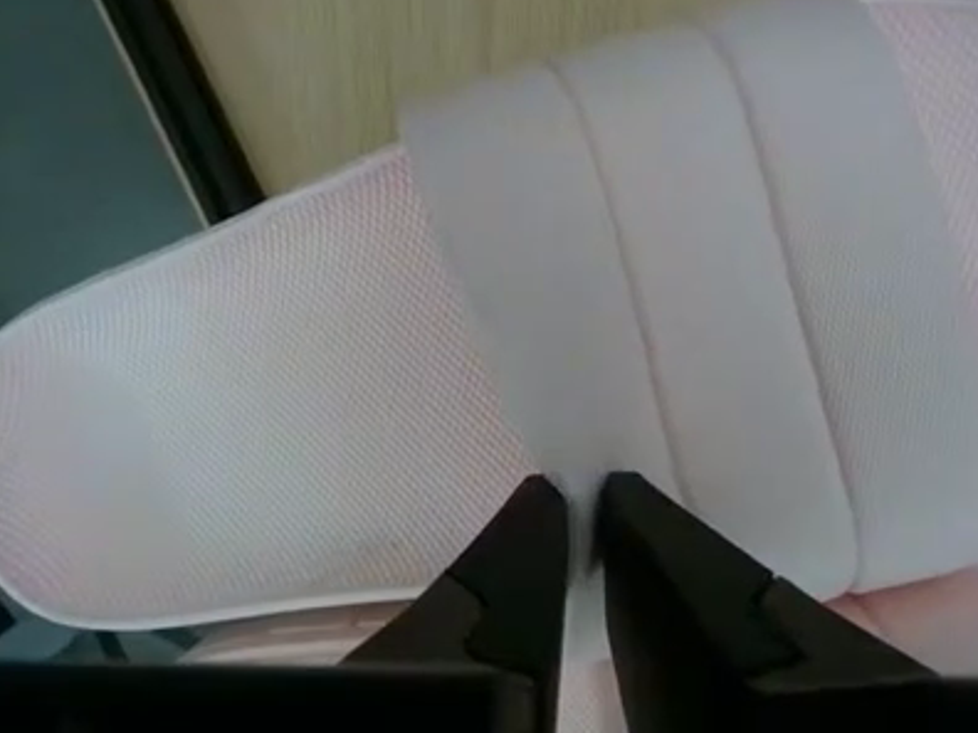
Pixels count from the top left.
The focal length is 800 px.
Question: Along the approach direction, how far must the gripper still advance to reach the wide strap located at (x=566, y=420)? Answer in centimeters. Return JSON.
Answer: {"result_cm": 1.4}

